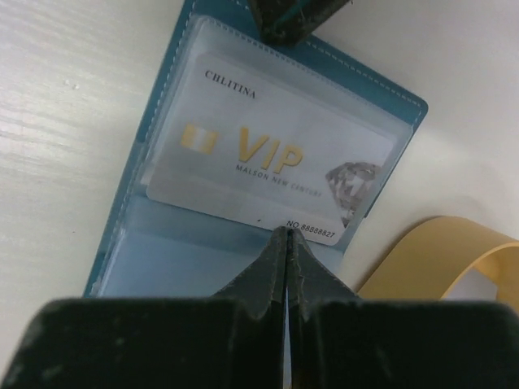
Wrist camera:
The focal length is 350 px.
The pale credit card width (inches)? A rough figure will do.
roughly 2 in
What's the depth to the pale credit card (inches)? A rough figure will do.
roughly 5 in
